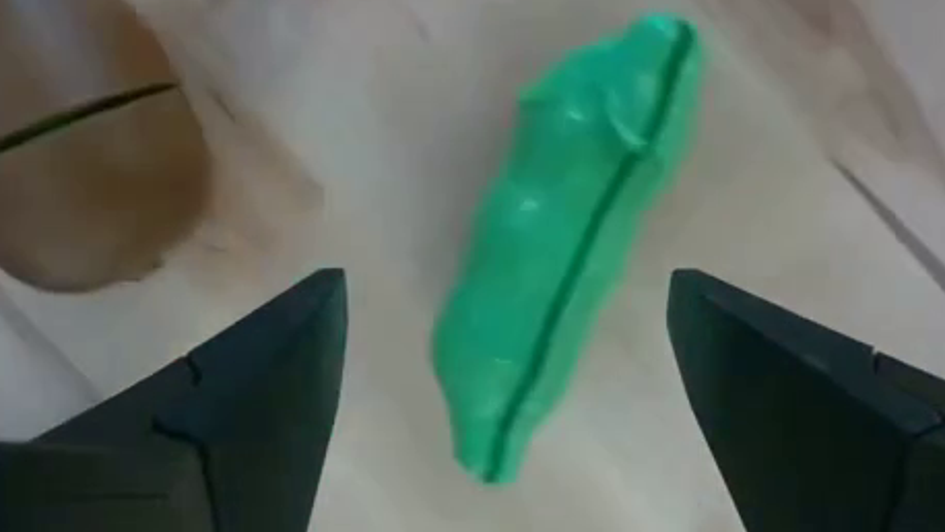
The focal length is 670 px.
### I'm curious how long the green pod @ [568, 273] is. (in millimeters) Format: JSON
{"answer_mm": 89}

